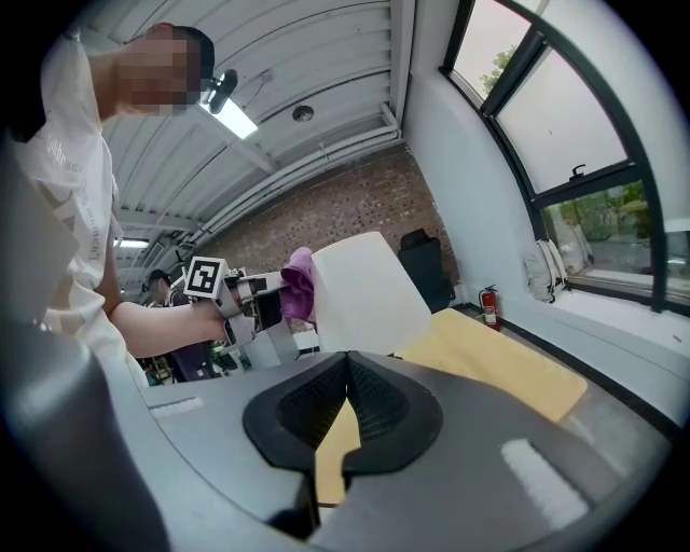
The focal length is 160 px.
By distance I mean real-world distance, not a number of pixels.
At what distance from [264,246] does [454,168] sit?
271.2cm

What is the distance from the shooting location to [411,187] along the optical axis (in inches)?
79.51

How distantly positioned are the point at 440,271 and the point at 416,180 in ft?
4.307

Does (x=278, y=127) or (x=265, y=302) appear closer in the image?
(x=265, y=302)

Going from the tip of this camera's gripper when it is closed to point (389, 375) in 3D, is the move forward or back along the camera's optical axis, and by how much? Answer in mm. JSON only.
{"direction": "back", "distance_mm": 34}

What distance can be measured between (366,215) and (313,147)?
4.217 ft

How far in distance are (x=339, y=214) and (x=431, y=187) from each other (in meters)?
1.325

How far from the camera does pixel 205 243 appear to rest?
266.1 centimetres

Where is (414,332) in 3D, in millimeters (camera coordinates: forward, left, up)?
(214, -94, -88)

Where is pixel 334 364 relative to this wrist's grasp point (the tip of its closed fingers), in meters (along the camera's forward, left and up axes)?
(-0.015, 0.001, -0.005)

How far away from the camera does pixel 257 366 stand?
1.969m

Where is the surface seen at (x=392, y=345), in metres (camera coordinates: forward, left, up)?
(0.203, -0.060, -0.100)

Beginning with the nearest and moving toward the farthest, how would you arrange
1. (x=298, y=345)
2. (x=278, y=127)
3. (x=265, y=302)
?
(x=265, y=302) → (x=278, y=127) → (x=298, y=345)

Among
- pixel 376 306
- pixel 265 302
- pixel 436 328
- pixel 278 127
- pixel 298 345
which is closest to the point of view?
pixel 376 306

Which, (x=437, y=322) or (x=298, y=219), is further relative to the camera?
(x=298, y=219)

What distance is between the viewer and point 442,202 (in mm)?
1801

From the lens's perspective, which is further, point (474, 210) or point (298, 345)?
point (298, 345)

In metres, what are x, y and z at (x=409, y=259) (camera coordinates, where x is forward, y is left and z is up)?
(1.817, -0.705, 0.135)

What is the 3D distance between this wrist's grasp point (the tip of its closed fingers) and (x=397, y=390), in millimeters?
51

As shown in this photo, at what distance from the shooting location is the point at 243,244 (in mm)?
2499

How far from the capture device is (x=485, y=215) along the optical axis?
113.5cm

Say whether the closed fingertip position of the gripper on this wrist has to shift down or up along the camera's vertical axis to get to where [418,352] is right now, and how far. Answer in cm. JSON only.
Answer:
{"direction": "down", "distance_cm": 20.6}

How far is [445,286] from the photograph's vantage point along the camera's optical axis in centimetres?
158.9

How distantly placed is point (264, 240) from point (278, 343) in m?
1.575

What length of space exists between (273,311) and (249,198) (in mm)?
2508

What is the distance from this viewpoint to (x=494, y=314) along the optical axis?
118.5cm

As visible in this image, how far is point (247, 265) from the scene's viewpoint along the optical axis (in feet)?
8.239
